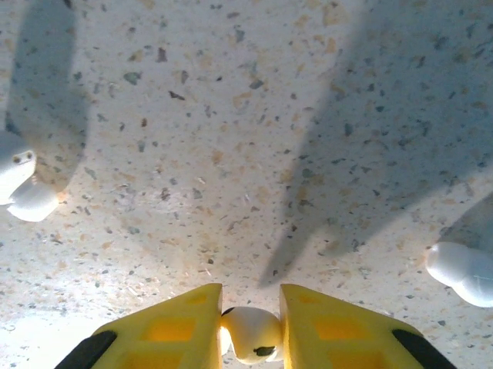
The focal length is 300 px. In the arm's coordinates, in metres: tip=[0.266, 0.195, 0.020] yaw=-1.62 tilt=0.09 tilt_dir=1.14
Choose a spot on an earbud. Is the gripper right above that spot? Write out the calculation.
Earbud: at (248, 332)
Going straight down, the gripper lands at: (252, 299)
Error right in the image: about 0.000 m
Error up in the image: about -0.001 m
Image right, in the arm's axes = (cos(yaw), sin(yaw)) = (cos(-1.62), sin(-1.62)) = (-0.049, -0.999)
Image up, in the arm's axes = (-sin(yaw), cos(yaw)) = (0.999, -0.049)
Move = error right * image right + error up * image up = 0.000 * (-0.049, -0.999) + (-0.001) * (0.999, -0.049) = (-0.001, 0.000) m
New position = tip + move = (0.266, 0.195) + (-0.001, 0.000) = (0.265, 0.195) m
Length of the move = sqrt((-0.001)^2 + 0.000^2) = 0.001 m
Lined up (within 0.02 m)? 0.001 < 0.02, so yes
